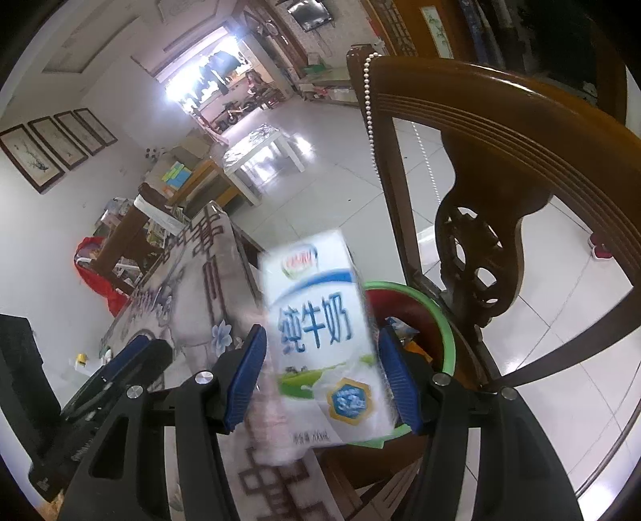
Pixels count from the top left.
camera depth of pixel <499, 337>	0.75 meters.
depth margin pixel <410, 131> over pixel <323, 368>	1.52 meters.
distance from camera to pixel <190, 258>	0.57 meters.
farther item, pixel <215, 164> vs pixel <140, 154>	Pixel <140, 154>.
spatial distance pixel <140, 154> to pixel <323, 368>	3.79 meters.
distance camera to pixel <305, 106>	3.06 meters.
